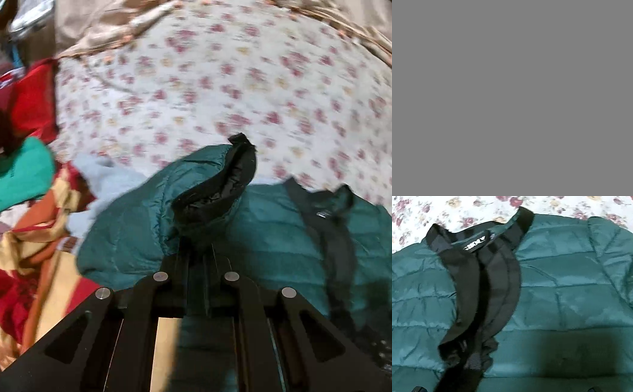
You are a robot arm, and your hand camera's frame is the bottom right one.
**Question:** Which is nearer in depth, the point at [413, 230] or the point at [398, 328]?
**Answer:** the point at [398, 328]

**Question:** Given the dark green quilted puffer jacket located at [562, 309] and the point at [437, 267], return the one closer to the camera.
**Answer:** the dark green quilted puffer jacket located at [562, 309]

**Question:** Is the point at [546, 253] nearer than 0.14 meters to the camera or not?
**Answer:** nope

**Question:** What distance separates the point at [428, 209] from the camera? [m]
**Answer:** 0.333 meters

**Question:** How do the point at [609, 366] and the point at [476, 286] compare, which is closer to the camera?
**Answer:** the point at [609, 366]

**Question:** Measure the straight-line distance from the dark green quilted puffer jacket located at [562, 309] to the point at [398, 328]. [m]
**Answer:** 0.199 meters

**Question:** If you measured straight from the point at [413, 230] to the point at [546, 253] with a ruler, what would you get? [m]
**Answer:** 0.287 meters

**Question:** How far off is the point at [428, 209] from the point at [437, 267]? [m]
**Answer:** 0.164 meters

